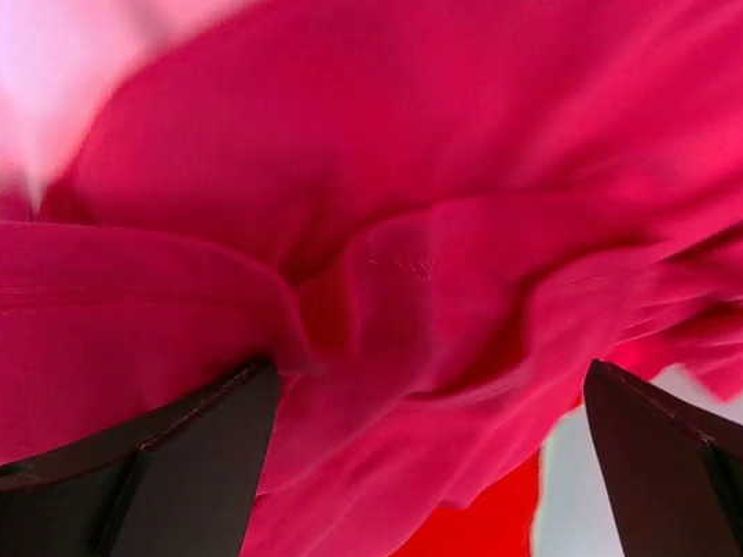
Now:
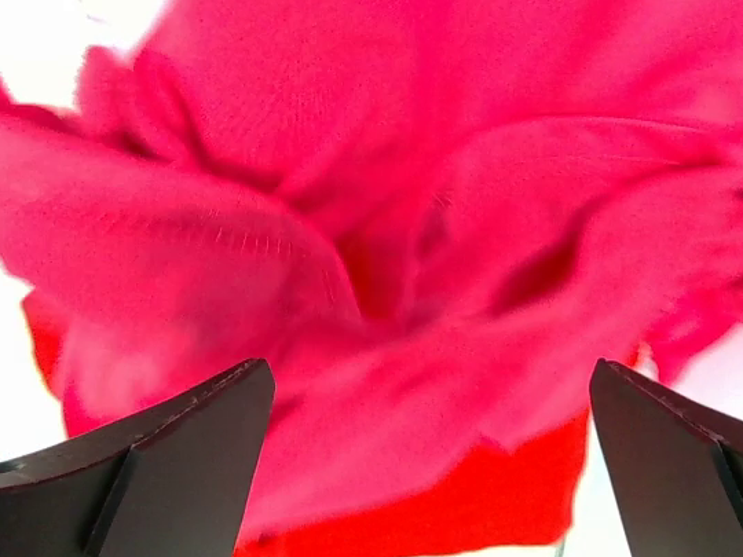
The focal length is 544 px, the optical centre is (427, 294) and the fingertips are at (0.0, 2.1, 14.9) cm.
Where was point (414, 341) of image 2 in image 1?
[371, 423]
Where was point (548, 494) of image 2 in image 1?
[505, 538]
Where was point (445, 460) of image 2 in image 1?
[408, 529]
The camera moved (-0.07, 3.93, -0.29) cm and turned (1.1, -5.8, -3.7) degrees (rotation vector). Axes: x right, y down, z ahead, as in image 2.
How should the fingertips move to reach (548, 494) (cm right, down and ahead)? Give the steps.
Same point in image 1: (505, 538)
Lens distortion: small
Without the rotation = (505, 538) rotated by (-1.1, 5.8, 3.7) degrees = (546, 562)
Shift in y = 562 − 494 = 68 px
Pixels from centre = 562 − 294 = 268 px
Depth = (focal length × move down − pixels from centre × move ahead) ÷ shift = (544 × 3.93 − 268 × (-0.29)) ÷ 68 = (2137.92 − (-77.72)) ÷ 68 = 2215.64 ÷ 68 = 32.6 cm
Right of the camera = (x − centre x) × depth ÷ focal length = (548 − 427) × 32.6 ÷ 544 = 7.3 cm
Down from the camera = (y − centre y) × depth ÷ focal length = (494 − 294) × 32.6 ÷ 544 = 12.0 cm
Offset = (right, down, depth) − fingertips = (7.3, 12.0, 32.6) − (0.0, 2.1, 14.9) = (7.3, 9.9, 17.7) cm
Would the fingertips close on that exact spot? no
